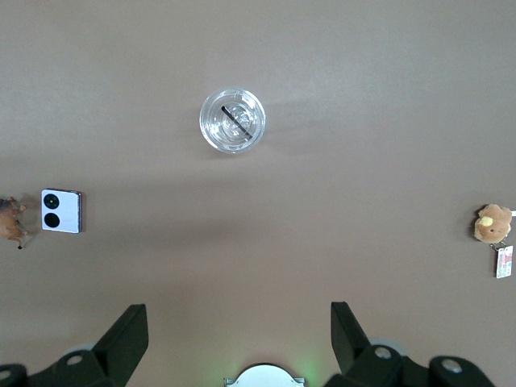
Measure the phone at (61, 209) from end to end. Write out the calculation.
True size: about 8.8 cm
Edges: (61, 189), (61, 231)
Size in the image = 231 - 189 = 42 px
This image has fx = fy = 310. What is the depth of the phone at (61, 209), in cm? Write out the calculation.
Depth = focal length * true size / size in the image = 310 * 8.8 / 42 = 65.0 cm
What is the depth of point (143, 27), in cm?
57.1
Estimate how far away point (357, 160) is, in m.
0.61
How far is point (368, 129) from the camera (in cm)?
60.0
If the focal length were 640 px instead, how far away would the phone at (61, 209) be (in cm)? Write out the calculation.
Depth = focal length * true size / size in the image = 640 * 8.8 / 42 = 134.1 cm
